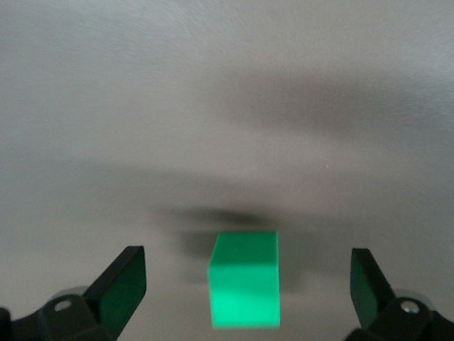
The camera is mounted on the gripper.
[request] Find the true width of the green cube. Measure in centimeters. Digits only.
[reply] 3
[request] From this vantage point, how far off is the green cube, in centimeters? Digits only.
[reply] 15
